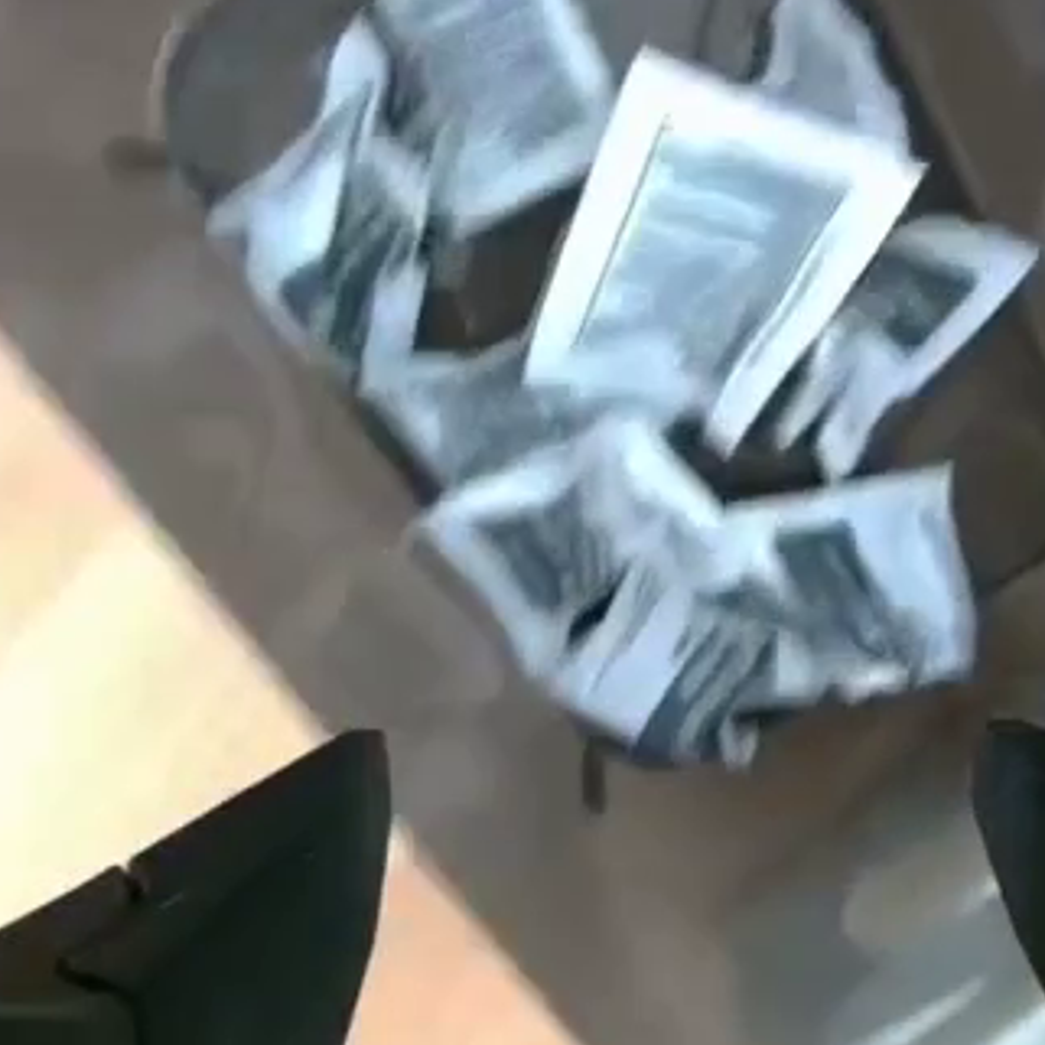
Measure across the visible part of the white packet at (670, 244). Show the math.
Actual span ≈ 4.7 cm
Endpoints: (578, 208), (835, 310)
Span in pixels = √((835 − 578)² + (310 − 208)²) = 277 px
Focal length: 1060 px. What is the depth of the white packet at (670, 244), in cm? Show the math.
Distance = focal length × actual span ÷ span in pixels = 1060 × 4.7 ÷ 277 = 18.0 cm
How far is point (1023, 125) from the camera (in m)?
0.190
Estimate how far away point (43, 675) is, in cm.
21.7
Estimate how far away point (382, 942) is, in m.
0.241
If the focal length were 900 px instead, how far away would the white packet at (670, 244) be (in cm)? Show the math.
Distance = focal length × actual span ÷ span in pixels = 900 × 4.7 ÷ 277 = 15.3 cm
